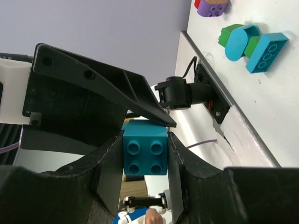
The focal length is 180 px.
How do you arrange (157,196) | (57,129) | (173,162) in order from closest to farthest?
(173,162) → (57,129) → (157,196)

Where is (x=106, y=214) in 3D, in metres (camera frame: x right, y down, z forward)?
(-0.022, 0.049, 0.085)

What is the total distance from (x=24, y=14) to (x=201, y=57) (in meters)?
0.565

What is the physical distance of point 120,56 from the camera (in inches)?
28.74

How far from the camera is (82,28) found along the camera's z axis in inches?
24.55

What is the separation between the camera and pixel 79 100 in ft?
0.574

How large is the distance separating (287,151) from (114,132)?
281 mm

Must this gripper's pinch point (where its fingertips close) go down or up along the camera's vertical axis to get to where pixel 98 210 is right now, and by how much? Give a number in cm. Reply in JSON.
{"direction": "down", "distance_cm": 2.2}

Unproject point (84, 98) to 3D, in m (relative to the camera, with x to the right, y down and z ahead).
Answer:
(-0.066, -0.012, 0.176)

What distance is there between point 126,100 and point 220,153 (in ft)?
1.509

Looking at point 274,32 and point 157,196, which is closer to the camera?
point 274,32

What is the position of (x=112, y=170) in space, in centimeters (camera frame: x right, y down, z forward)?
(-2.1, 3.1, 9.5)

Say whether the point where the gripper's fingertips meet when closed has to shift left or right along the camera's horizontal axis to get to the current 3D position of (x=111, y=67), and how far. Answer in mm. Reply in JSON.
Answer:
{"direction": "left", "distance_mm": 35}

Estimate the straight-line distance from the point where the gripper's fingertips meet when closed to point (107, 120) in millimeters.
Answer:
69

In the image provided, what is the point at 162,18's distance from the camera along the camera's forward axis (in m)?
0.650

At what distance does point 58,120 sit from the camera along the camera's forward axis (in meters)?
0.173

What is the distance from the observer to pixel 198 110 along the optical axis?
651mm

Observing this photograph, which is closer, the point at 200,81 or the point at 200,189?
the point at 200,189

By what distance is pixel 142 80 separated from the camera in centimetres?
19.6

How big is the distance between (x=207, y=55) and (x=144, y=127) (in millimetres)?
449

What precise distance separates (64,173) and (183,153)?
0.055 meters

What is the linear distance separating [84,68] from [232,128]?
39.0cm

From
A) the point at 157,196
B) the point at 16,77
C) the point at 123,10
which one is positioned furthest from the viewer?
the point at 157,196

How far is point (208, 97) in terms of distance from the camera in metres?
0.507

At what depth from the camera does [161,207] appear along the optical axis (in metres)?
1.069

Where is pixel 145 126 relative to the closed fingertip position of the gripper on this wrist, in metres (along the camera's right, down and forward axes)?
(-0.001, -0.006, 0.000)

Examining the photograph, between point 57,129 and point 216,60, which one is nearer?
point 57,129
